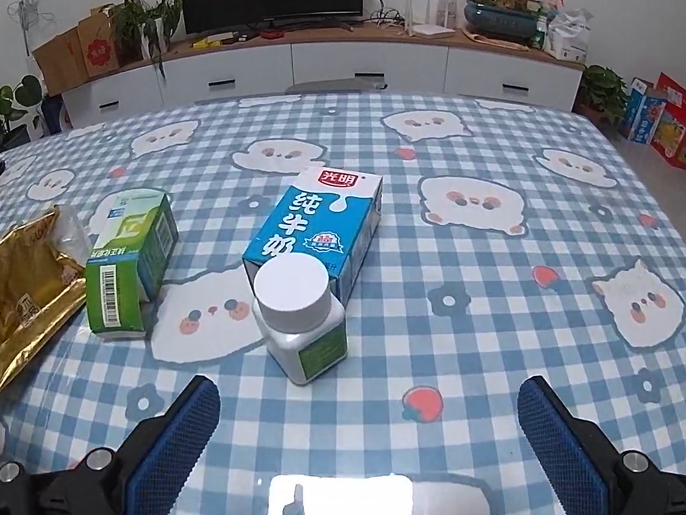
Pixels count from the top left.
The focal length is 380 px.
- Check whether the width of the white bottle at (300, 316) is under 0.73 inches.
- no
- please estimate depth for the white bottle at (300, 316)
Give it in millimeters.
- 173 millimeters
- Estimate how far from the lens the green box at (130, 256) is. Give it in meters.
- 0.215 meters
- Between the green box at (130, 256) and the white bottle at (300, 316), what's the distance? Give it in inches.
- 5.5 inches
